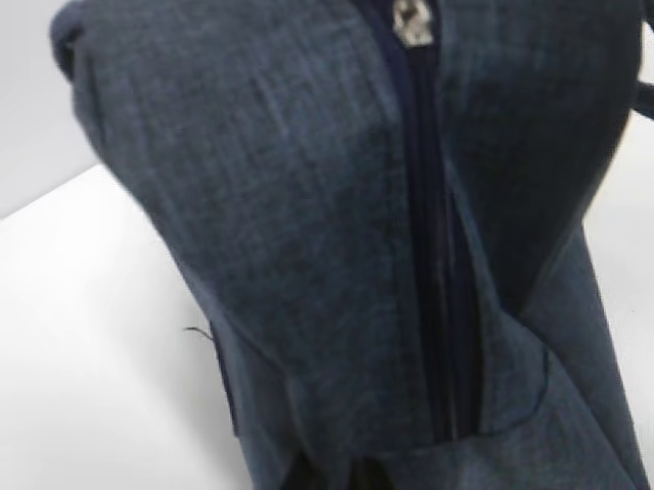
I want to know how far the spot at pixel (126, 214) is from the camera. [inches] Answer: 16.6 inches
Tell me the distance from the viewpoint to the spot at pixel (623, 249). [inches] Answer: 11.6 inches
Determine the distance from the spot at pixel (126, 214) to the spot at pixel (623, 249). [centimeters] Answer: 36.3 centimeters
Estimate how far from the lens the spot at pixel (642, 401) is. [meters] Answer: 0.228 meters
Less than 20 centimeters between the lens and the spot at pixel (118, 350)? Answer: no
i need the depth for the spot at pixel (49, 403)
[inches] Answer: 11.4 inches
